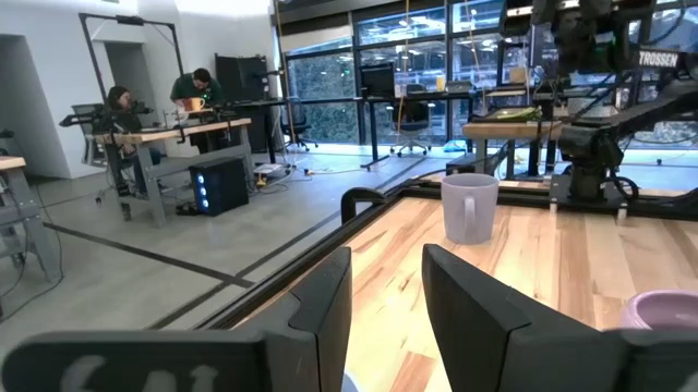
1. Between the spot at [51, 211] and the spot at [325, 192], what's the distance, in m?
The spot at [51, 211] and the spot at [325, 192] sit about 3.14 metres from each other.
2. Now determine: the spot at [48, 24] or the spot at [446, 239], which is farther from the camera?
When the spot at [48, 24] and the spot at [446, 239] are compared by camera distance, the farther is the spot at [48, 24].
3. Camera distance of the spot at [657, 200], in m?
The picture puts the spot at [657, 200] at a depth of 0.64 metres.
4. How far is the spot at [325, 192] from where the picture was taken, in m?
Looking through the camera, the spot at [325, 192] is about 3.92 metres away.
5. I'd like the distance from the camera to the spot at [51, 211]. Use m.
Relative to the camera, the spot at [51, 211] sits at a depth of 3.98 metres.
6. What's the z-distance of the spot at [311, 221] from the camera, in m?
The distance between the camera and the spot at [311, 221] comes out to 3.10 metres.
